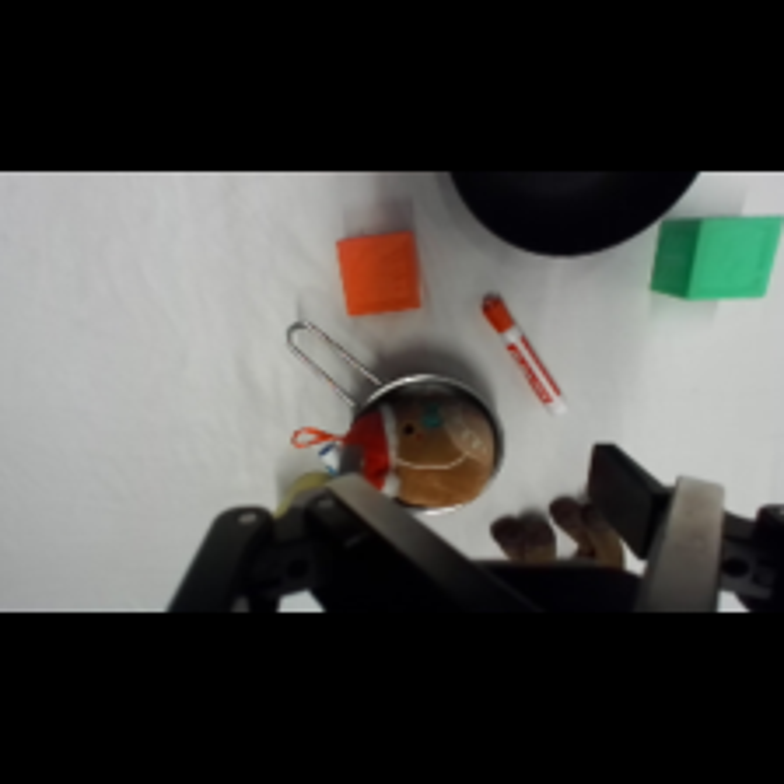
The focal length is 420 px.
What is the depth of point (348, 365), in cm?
38.3
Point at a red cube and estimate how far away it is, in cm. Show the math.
Location: (379, 274)
Edges: (376, 237), (384, 314)
Span in the image = √((384 - 376)² + (314 - 237)²) = 77 px
Real span ≈ 5.4 cm
Depth = focal length · real span / span in the image = 420 · 5.4 / 77 = 29.5 cm
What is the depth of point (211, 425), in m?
0.41
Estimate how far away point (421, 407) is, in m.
0.34
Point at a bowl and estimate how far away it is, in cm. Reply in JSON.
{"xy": [568, 208], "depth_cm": 32.4}
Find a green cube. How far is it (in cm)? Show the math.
Location: (715, 257)
Edges: (717, 218), (717, 299)
Span in the image = 299 - 218 = 81 px
Real span ≈ 5.3 cm
Depth = focal length · real span / span in the image = 420 · 5.3 / 81 = 27.5 cm
